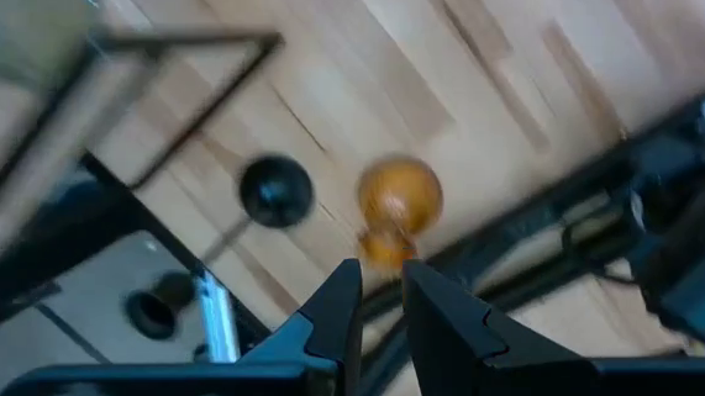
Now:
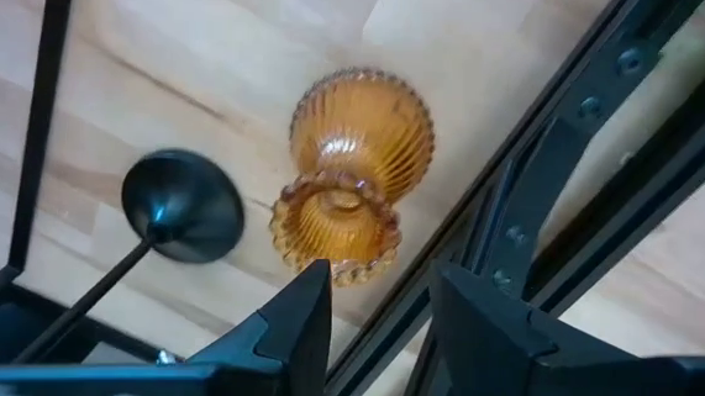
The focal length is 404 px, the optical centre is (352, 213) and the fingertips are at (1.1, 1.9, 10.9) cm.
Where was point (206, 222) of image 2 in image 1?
[291, 208]
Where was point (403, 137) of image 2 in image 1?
[422, 200]
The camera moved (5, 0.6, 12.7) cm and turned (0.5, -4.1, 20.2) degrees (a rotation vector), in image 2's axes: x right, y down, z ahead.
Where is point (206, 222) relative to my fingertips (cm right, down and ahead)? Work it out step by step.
Same point in image 1: (291, 208)
Lens distortion: small
Corrected for the turn = (291, 208) rotated by (-0.5, 4.1, -20.2) degrees = (322, 228)
Shift in x = 322 - 206 = 116 px
Pixels from centre = 322 - 352 = -30 px
Depth = (focal length * move right - pixels from centre * move ahead) / shift = (404 * 5 - (-30) * 12.7) / 116 = (2020 - (-381)) / 116 = 2401 / 116 = 20.7 cm
Right of the camera = (x - centre x) * depth / focal length = (206 - 352) * 20.7 / 404 = -7.5 cm
Down from the camera = (y - centre y) * depth / focal length = (222 - 213) * 20.7 / 404 = 0.5 cm
From the fingertips = (right, down, depth) - fingertips = (-7.5, 0.5, 20.7) - (1.1, 1.9, 10.9) = (-8.6, -1.4, 9.8) cm
Between the fingers? no
